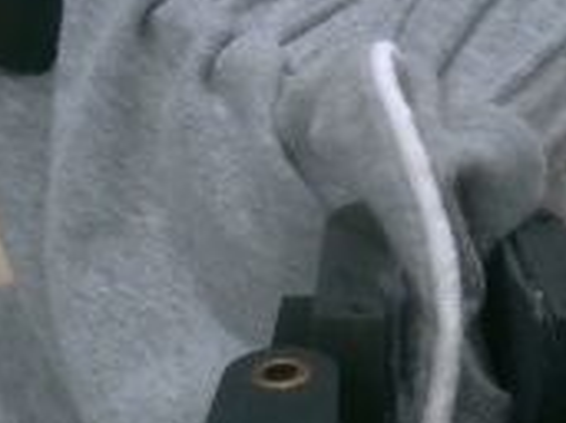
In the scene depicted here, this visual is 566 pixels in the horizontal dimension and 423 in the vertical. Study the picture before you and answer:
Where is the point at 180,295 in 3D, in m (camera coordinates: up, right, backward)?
(-0.014, -0.017, -0.122)

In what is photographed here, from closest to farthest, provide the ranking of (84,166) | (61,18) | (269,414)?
1. (269,414)
2. (84,166)
3. (61,18)

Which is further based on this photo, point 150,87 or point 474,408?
point 150,87

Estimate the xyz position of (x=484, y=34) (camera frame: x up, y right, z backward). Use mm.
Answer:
(25, 29, -100)

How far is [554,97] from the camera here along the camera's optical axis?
9.4 centimetres

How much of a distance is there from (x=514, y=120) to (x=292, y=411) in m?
0.049

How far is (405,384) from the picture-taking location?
8.5cm

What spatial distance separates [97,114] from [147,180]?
15 millimetres

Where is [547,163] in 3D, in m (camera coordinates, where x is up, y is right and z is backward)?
(0.007, 0.037, -0.096)

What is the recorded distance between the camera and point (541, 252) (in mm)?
85

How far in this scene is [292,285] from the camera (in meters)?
0.103

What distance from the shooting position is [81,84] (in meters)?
0.138

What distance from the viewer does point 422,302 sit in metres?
0.085

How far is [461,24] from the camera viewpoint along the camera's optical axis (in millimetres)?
100

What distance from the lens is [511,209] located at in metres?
0.090

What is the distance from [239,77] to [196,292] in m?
0.036

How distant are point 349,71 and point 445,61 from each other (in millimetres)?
14

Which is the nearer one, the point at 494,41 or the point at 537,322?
the point at 537,322

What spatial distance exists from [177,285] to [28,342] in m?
0.142

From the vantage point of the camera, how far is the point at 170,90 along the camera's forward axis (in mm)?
133

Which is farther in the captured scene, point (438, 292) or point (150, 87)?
point (150, 87)

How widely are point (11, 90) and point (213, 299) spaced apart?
3.37 inches

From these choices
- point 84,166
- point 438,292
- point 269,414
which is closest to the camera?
point 269,414
